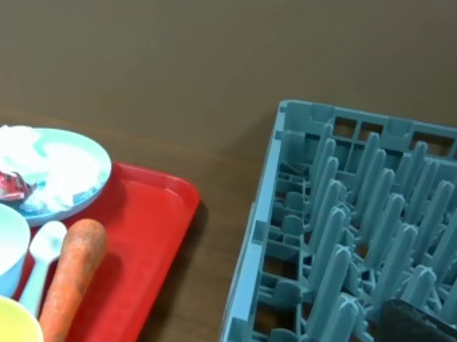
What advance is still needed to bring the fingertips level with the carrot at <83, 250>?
around 8.5 inches
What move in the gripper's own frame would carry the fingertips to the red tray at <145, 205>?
1.2 inches left, then 6.9 inches down, then 13.7 inches forward
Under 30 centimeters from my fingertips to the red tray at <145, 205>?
no
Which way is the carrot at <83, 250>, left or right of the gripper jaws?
left
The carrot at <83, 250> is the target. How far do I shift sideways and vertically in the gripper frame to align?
2.8 inches left, then 5.5 inches down
